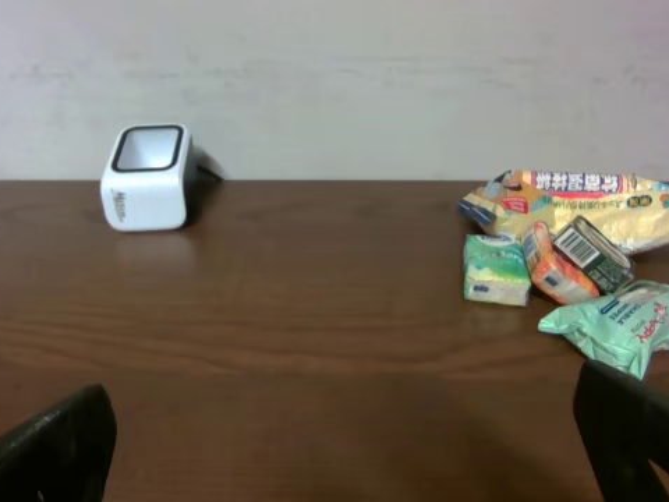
Is the orange pack at (560, 279) leftward or rightward of the gripper? right
How far am I from the mint-green packet at (637, 321), measured at the fingertips (mm)? Number only. 306
If the gripper moves 600 millimeters in the direction it points, is it still short of the white barcode scanner, or not? (Y/N) N
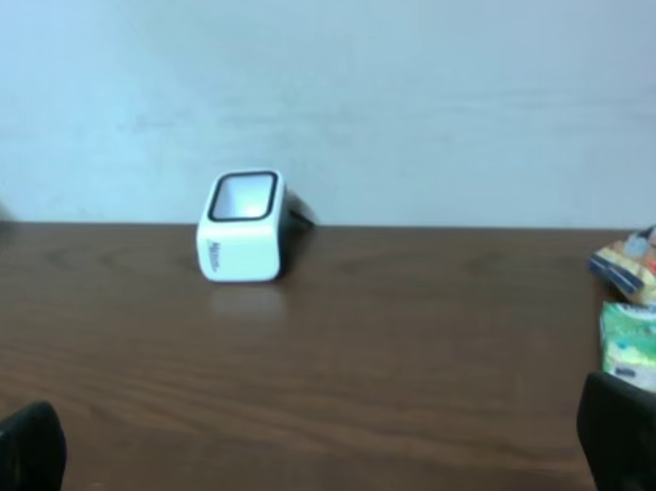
Is the mint-green packet at (644, 346) leftward or rightward of the gripper? right
If the gripper moves 500 millimeters in the direction it points, is it still short of the mint-green packet at (644, 346), or not? (Y/N) N
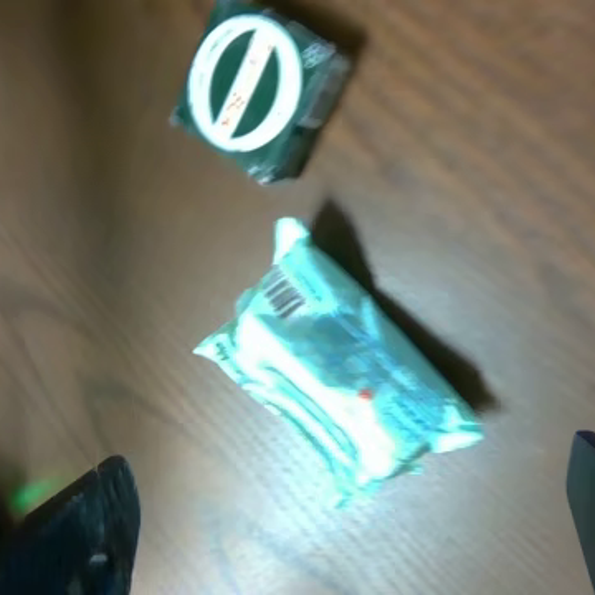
Is the teal packet at (311, 347) leftward or rightward of the gripper? left
If the gripper moves 100 millimeters in the direction it points, is it still short of the green packet at (270, 71), or not? (Y/N) Y
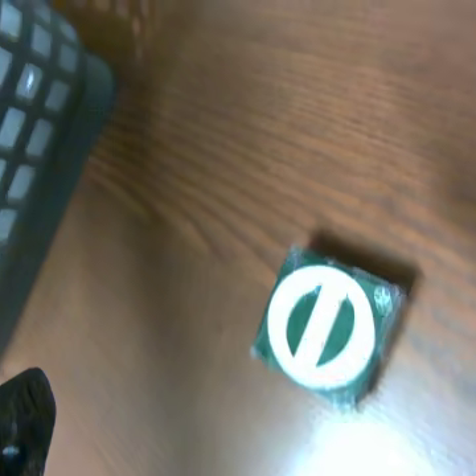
Is the green packet leftward or rightward of the gripper? right
